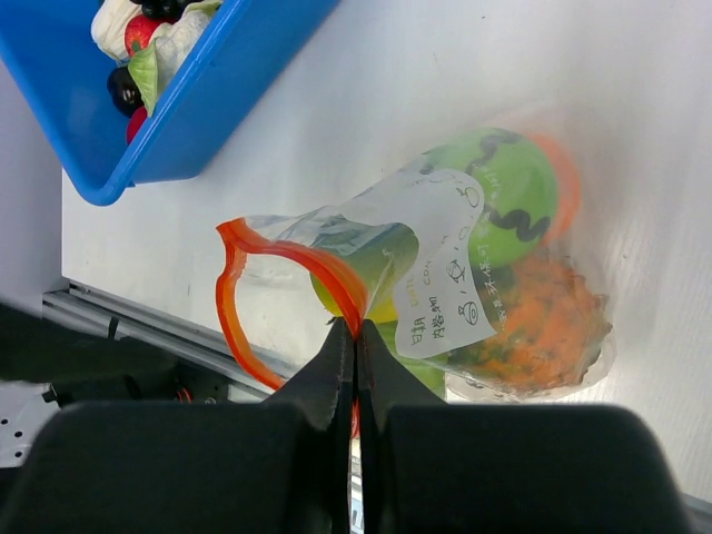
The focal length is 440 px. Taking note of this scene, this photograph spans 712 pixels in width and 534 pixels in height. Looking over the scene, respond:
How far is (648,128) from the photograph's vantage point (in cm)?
31.6

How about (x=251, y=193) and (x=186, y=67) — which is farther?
(x=251, y=193)

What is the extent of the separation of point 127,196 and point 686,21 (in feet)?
2.02

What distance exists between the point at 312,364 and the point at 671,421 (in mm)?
350

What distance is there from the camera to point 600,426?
33 mm

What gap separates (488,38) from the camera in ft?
1.18

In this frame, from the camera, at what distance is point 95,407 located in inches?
1.36

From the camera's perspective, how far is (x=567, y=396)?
0.35 m

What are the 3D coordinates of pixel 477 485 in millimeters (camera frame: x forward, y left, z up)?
(31, -8, -15)

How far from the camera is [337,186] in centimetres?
43.8

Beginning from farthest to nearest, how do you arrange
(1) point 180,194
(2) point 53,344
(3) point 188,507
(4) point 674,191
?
(1) point 180,194 > (4) point 674,191 > (2) point 53,344 > (3) point 188,507

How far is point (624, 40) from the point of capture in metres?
0.32

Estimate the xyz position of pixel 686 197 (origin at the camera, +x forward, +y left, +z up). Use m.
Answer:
(0.309, -0.235, 0.053)

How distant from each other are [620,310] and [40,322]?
36.7 centimetres

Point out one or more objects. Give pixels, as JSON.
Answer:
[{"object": "green ball", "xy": [495, 195]}, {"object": "orange-red zipper", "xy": [334, 273]}]

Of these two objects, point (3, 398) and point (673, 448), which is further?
point (3, 398)

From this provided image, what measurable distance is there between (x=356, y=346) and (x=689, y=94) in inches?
13.00

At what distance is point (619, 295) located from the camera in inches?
13.20
